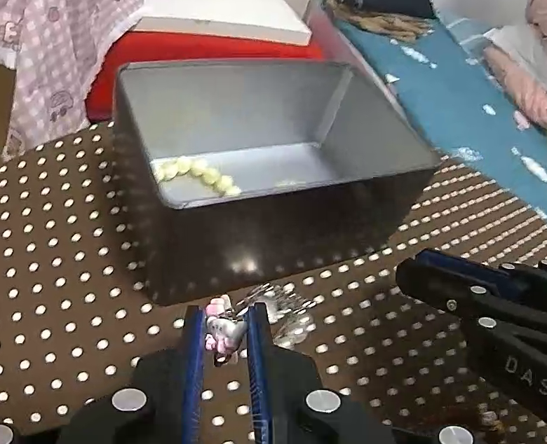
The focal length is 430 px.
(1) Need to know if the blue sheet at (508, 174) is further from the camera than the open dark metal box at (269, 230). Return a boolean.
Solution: True
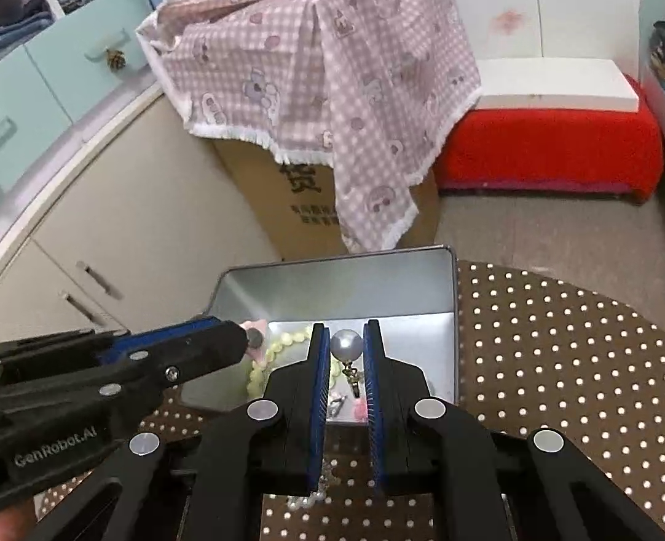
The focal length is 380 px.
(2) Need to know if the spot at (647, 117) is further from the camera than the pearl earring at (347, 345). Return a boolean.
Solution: True
